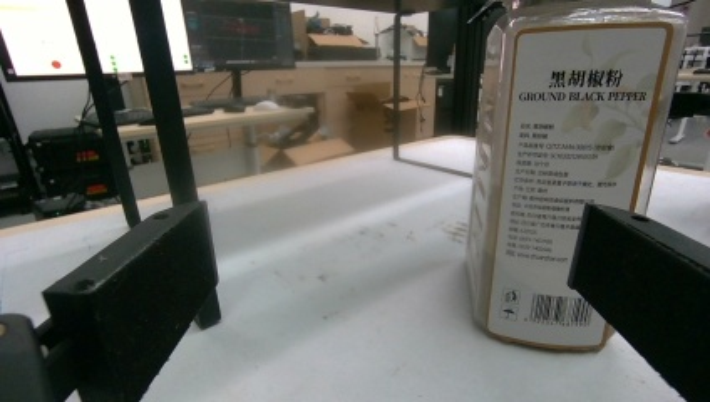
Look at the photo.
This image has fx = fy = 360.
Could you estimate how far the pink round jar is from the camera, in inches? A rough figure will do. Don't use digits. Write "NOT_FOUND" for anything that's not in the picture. NOT_FOUND
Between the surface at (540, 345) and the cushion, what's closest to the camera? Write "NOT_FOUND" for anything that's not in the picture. NOT_FOUND
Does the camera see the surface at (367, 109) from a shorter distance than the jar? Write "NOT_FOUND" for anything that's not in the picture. No.
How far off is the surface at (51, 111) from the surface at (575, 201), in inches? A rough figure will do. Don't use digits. One hundred twenty-six inches.
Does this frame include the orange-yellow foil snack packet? No.
